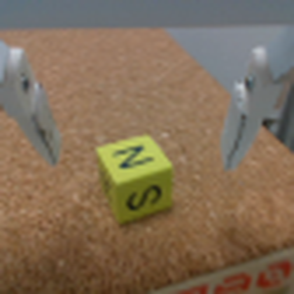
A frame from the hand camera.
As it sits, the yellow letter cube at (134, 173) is 3.5 centimeters tall.
